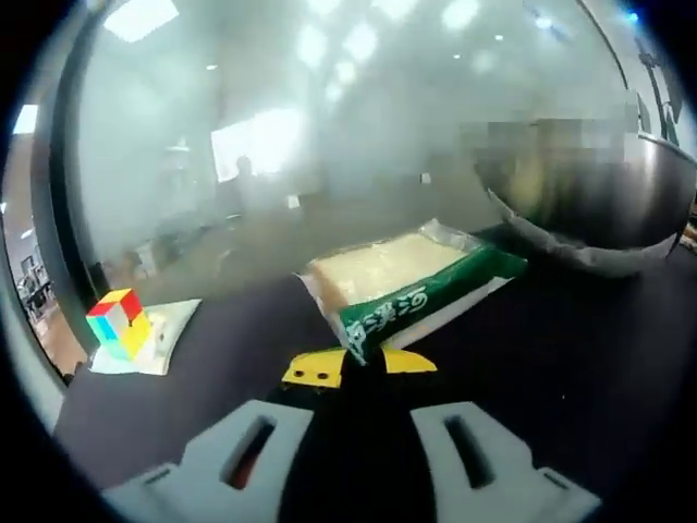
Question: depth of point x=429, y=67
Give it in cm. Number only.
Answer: 21.1

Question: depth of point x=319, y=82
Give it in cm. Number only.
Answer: 19.9

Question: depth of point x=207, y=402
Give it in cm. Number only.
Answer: 9.1

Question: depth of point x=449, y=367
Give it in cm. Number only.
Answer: 10.7

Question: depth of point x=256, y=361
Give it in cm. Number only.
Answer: 12.5

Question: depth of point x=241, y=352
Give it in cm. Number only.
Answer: 13.2

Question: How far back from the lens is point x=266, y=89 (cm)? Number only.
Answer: 18.8

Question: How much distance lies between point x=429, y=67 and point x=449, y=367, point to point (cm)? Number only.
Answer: 31.9

